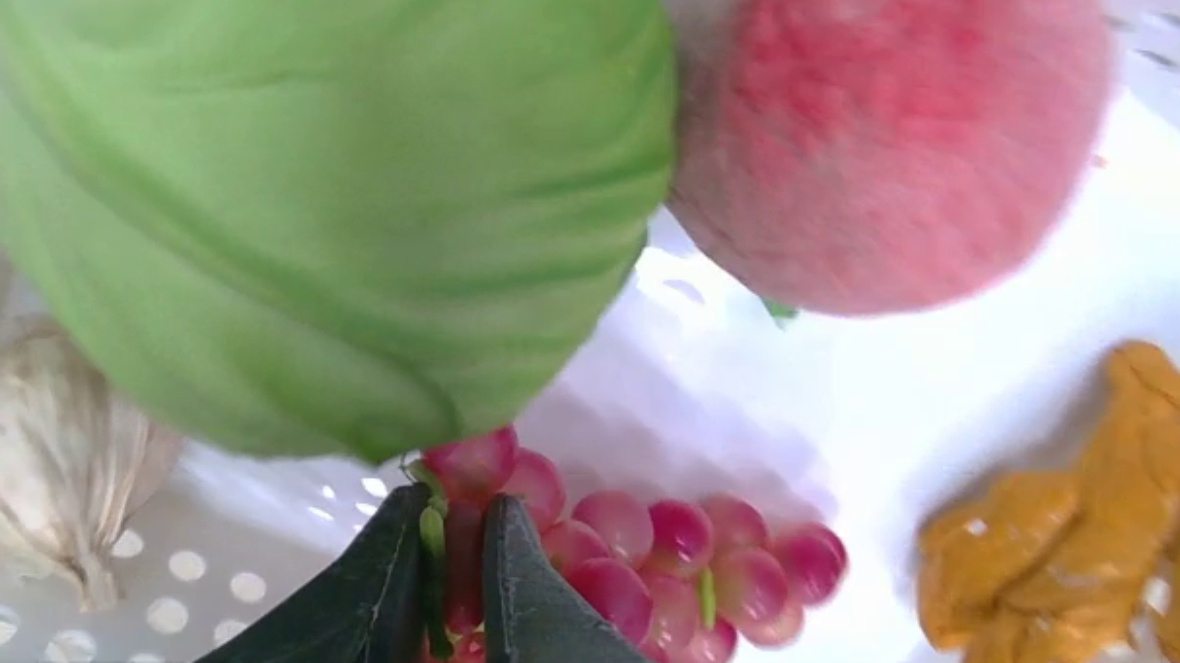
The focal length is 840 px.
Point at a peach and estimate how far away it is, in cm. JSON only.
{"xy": [895, 104], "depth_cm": 11.4}
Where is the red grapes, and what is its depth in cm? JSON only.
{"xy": [681, 570], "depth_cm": 20.1}
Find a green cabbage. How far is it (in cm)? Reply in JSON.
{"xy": [312, 154], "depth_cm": 10.5}
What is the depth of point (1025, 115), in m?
0.111
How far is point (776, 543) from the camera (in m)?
0.216
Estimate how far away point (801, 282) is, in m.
0.138
